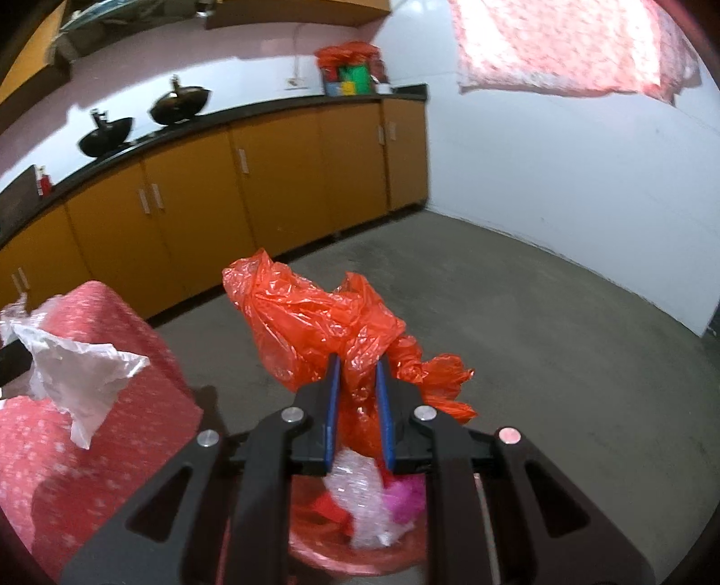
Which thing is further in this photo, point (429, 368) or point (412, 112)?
point (412, 112)

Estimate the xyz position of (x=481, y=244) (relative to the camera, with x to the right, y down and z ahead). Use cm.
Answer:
(64.9, -25.6, 136.4)

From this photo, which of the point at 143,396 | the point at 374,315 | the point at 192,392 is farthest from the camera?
the point at 192,392

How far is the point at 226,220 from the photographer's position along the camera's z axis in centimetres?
105.7

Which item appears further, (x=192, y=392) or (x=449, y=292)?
(x=449, y=292)

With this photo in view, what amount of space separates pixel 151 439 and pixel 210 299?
40.23 inches

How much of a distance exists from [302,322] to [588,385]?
0.887 metres

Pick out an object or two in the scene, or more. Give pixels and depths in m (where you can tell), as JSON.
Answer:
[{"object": "orange bag", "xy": [315, 324], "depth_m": 0.123}, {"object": "red bin", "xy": [339, 555]}]

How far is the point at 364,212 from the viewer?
149.9cm

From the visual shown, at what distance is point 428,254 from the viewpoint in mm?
1318

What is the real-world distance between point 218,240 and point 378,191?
89.2 centimetres

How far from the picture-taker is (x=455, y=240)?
142.1 cm

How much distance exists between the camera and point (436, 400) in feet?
0.413

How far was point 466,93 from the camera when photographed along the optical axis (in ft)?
3.810

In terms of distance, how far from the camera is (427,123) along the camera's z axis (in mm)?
1475

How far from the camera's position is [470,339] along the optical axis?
82.6 cm

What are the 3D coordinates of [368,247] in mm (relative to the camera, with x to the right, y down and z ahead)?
(42, -233, 1432)

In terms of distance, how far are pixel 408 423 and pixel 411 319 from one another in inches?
34.75
